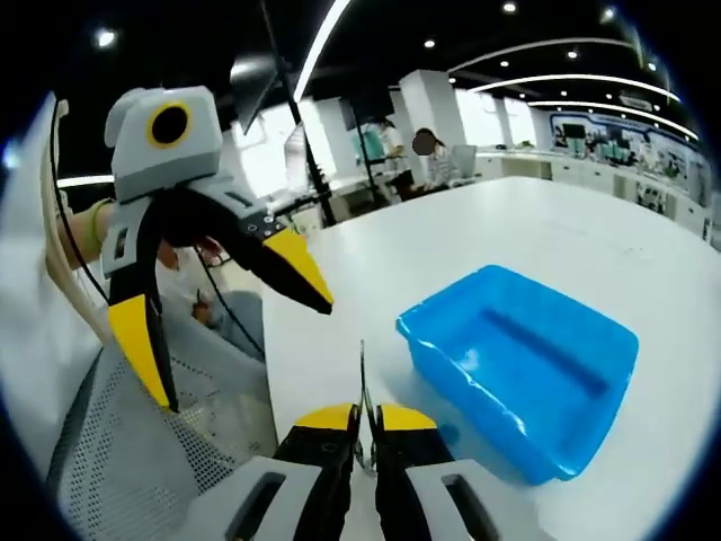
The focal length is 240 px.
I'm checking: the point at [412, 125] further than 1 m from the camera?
Yes.

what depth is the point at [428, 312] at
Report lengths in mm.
190 mm.

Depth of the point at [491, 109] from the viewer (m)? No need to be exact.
3.78 m.

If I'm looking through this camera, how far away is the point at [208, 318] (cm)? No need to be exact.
71 cm.

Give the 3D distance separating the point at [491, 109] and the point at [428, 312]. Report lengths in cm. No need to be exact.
635 cm.

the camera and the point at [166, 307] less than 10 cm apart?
No.

